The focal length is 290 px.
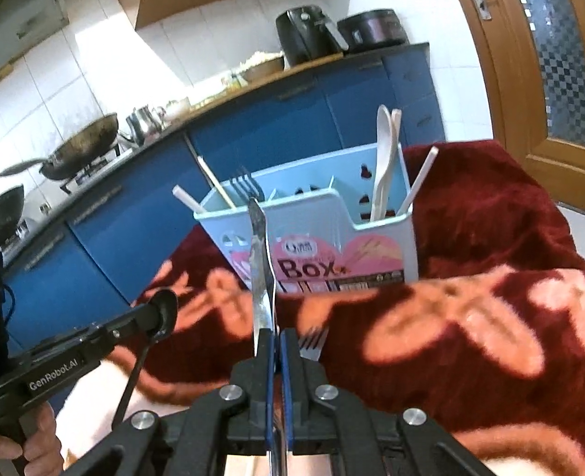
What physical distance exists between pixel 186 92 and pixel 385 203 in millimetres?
1161

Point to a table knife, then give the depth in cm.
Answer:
[262,276], 13.4 cm

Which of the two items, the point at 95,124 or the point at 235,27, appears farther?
the point at 235,27

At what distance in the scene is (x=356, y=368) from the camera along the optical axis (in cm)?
18.4

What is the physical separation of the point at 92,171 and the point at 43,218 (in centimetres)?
26.6

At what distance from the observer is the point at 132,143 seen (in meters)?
0.969

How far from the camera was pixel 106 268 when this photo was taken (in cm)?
63.1

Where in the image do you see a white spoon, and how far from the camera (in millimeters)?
[382,159], 214 millimeters

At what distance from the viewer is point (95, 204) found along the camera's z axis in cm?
57.9

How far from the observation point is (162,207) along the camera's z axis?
0.686m

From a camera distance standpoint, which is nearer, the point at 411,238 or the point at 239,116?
the point at 411,238

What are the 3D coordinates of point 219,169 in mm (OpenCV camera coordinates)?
(-196, -190, 746)

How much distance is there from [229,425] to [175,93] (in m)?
1.282

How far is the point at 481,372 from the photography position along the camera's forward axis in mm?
140

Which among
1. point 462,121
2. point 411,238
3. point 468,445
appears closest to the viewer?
point 468,445

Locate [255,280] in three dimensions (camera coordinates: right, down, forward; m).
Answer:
(-0.018, 0.020, 0.136)

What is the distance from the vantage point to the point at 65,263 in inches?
22.08

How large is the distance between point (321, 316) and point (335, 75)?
0.902 metres

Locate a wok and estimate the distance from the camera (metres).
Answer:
(83,146), 0.630 metres

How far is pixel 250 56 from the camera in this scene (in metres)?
1.167
